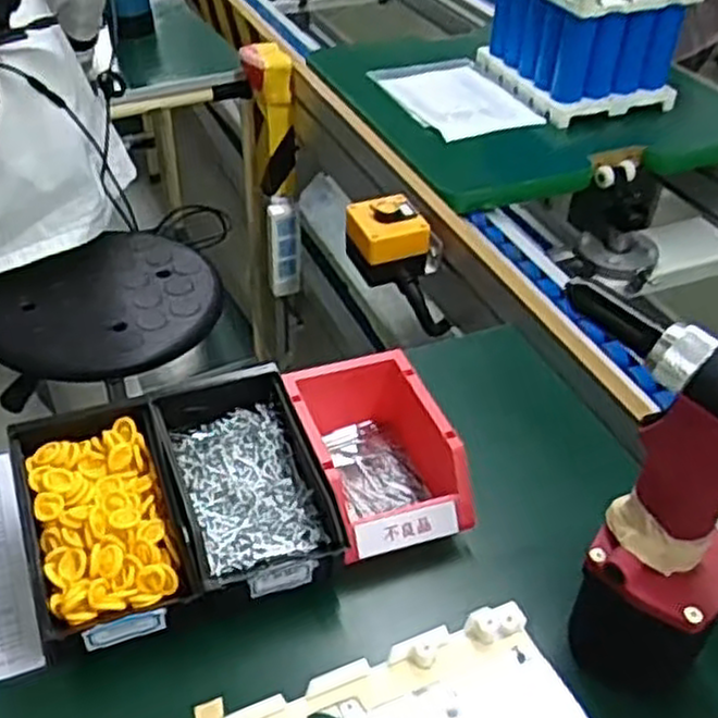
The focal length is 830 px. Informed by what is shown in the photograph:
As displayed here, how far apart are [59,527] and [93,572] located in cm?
4.3

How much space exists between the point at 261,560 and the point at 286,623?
4.7cm

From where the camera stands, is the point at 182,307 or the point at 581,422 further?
the point at 182,307

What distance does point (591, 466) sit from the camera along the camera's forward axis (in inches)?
30.92

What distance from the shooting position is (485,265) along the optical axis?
0.872 meters

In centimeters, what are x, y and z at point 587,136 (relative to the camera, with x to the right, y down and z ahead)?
(30.8, -30.0, 115.8)

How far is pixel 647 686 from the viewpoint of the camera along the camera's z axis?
1.766 ft

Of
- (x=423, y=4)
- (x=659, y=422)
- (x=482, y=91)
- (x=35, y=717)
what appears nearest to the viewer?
(x=659, y=422)

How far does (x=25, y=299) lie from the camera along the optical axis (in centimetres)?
102.9

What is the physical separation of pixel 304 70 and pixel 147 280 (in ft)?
1.392

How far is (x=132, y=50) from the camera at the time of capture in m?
1.463

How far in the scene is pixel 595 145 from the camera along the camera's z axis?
1179 mm

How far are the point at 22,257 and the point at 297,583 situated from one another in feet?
2.216

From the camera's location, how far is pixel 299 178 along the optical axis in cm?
136.1

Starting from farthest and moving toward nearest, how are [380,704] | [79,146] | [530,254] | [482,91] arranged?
[482,91] → [79,146] → [530,254] → [380,704]

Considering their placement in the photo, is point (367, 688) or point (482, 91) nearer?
point (367, 688)

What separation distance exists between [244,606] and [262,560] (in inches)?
1.40

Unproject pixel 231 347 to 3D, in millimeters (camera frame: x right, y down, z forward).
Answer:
(-283, -25, 1815)

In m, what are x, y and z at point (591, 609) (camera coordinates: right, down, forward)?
(0.154, 0.167, 0.553)

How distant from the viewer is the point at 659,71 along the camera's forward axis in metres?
1.098

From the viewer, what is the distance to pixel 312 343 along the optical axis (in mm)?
1517

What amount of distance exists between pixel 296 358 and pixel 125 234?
1.610ft
